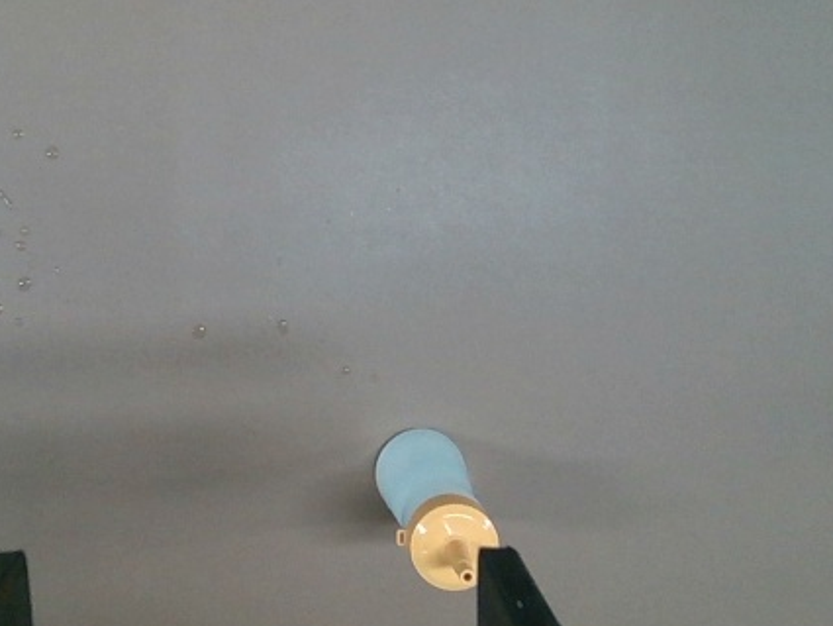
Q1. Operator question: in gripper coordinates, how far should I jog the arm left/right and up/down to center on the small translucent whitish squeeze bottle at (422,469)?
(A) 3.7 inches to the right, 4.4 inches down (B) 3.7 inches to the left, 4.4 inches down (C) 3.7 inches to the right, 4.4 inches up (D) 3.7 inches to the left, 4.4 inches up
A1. (A) 3.7 inches to the right, 4.4 inches down

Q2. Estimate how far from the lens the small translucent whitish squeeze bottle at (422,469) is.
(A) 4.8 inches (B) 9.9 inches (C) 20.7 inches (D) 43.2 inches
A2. (C) 20.7 inches

